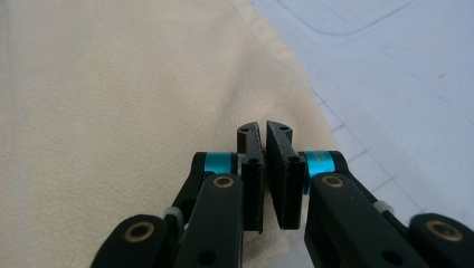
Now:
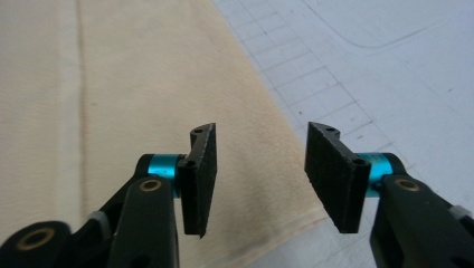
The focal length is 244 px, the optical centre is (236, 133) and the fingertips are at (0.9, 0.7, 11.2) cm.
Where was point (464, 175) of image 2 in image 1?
[460, 185]
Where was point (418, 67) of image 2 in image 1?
[401, 52]
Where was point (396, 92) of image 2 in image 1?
[373, 85]
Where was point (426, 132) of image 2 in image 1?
[410, 133]
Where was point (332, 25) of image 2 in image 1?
[298, 13]
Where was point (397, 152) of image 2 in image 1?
[373, 161]
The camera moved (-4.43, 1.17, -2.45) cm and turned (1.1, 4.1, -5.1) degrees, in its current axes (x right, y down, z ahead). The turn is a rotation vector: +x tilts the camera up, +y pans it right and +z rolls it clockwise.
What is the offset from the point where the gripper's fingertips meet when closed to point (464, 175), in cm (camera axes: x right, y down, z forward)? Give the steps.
In image 1: (460, 185)
Lens distortion: small
Corrected for the turn = (460, 185) rotated by (-1.1, -4.1, 5.1) degrees = (425, 205)
Disparity in x = 425 - 464 = -39 px
Pixels from centre = 425 - 236 = 189 px
Depth = (focal length * move right - pixels from centre * move ahead) / disparity = (244 * (-4.43) - 189 * (-2.45)) / (-39) = (-1080.92 - (-463.05)) / (-39) = -617.87 / (-39) = 15.8 cm
Right of the camera ≈ 14.9 cm
Down from the camera ≈ 2.8 cm
Offset = (right, down, depth) - fingertips = (14.9, 2.8, 15.8) - (0.9, 0.7, 11.2) = (14.0, 2.1, 4.6) cm
Between the fingers? no
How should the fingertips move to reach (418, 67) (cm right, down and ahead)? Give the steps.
In image 1: (401, 52)
Lens distortion: small
Corrected for the turn = (401, 52) rotated by (-1.1, -4.1, 5.1) degrees = (382, 74)
Disparity in x = 382 - 418 = -36 px
Pixels from centre = 382 - 236 = 146 px
Depth = (focal length * move right - pixels from centre * move ahead) / disparity = (244 * (-4.43) - 146 * (-2.45)) / (-36) = (-1080.92 - (-357.7)) / (-36) = -723.22 / (-36) = 20.1 cm
Right of the camera ≈ 15.2 cm
Down from the camera ≈ -5.5 cm
Offset = (right, down, depth) - fingertips = (15.2, -5.5, 20.1) - (0.9, 0.7, 11.2) = (14.3, -6.2, 8.9) cm
Between the fingers? no
